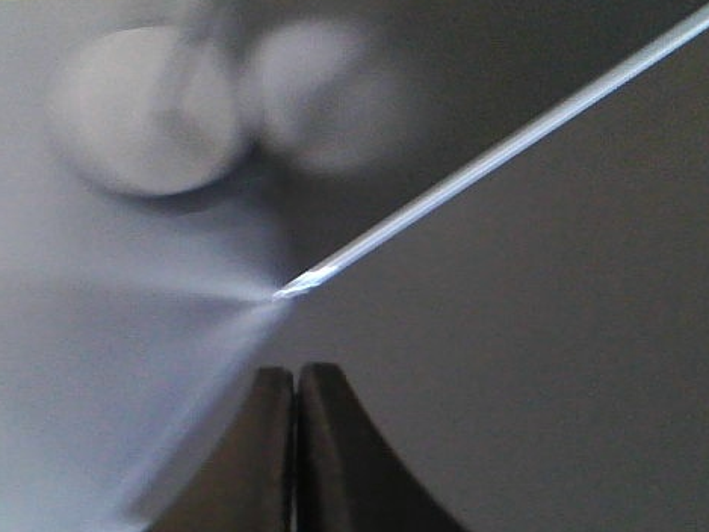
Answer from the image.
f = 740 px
Input: From the camera, how far is the point at (120,478)? Answer in a sentence.
Output: The point at (120,478) has a depth from the camera of 104.4 cm.
Input: need distance the point at (30,139) to the point at (185,343)
Answer in a sentence.
Output: The vector from the point at (30,139) to the point at (185,343) has a length of 42.4 cm.
Input: Distance from camera to the point at (133,431): does it exceed 70 cm? Yes or no?
Output: yes
Input: Would you say the point at (587,3) or the point at (185,343) is farther from the camera? Answer in a sentence.
Output: Seen from the camera, of the point at (587,3) and the point at (185,343) the further one is the point at (185,343).
Input: Quick one: depth of the point at (74,482)? Answer in a sentence.
Output: In camera coordinates, the point at (74,482) has a depth of 102.6 cm.
Input: How far away does the point at (30,139) sit from the point where this was shot? Answer in a sentence.
Output: The z-distance from the camera to the point at (30,139) is 116.3 cm.
Input: please estimate depth for the point at (55,188)
Answer in a sentence.
Output: The z-distance from the camera to the point at (55,188) is 114.7 cm.
